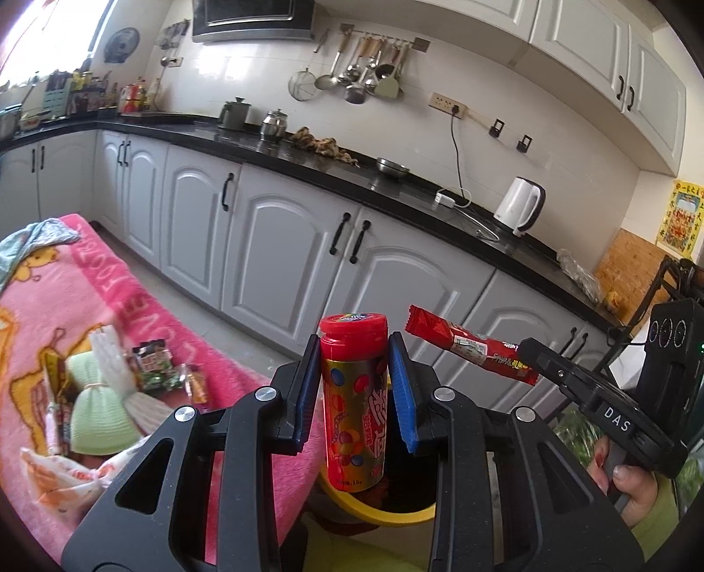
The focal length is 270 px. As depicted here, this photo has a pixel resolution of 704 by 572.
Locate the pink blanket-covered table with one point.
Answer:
[53, 308]

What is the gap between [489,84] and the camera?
84.5 centimetres

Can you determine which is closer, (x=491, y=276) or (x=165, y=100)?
(x=491, y=276)

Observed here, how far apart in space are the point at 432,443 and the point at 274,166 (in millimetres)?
754

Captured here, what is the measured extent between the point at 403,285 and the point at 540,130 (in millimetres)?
989

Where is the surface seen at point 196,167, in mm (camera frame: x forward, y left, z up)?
(767, 537, 388)

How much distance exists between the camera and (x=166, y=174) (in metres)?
0.816

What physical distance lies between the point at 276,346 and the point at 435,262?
0.696 metres

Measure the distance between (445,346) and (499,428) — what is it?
108 mm

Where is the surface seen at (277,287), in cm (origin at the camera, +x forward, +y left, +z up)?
(86.6, 24.4, -2.6)

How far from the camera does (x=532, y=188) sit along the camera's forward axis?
0.814 meters

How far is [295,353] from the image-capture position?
0.997 metres

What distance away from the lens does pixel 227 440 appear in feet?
0.184

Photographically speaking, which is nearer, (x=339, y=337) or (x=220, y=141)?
(x=339, y=337)

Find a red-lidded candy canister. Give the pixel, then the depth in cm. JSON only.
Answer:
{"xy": [353, 405], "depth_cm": 10.4}

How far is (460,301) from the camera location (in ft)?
2.317

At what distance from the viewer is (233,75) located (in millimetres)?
1099

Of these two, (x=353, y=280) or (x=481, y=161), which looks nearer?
(x=353, y=280)

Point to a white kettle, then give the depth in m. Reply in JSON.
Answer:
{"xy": [519, 207], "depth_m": 0.865}

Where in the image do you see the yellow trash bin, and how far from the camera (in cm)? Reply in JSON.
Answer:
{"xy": [374, 511], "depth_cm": 24.3}

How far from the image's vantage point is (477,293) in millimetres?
682
